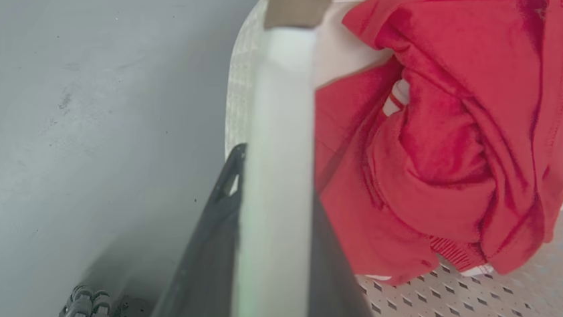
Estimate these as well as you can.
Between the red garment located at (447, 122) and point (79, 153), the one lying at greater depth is point (79, 153).
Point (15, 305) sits 0.39m from the camera.
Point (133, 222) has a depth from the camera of 0.43m.
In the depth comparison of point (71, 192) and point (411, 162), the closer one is point (411, 162).
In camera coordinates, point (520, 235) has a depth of 0.23m.
